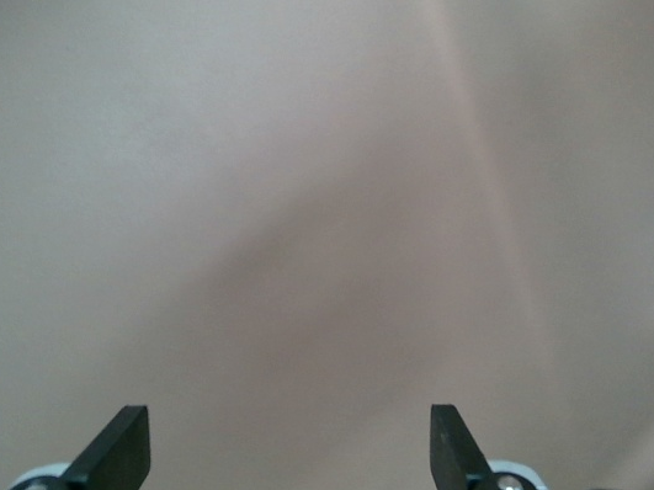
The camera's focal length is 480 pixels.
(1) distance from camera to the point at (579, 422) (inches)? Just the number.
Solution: 24.3
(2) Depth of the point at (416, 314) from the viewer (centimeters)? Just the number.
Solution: 53.7
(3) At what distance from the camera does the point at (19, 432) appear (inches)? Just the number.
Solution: 18.3
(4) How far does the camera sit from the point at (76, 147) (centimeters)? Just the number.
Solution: 42.6
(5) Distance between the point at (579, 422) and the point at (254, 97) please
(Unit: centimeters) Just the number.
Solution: 56.5
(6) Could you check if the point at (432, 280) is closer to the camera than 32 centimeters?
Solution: No
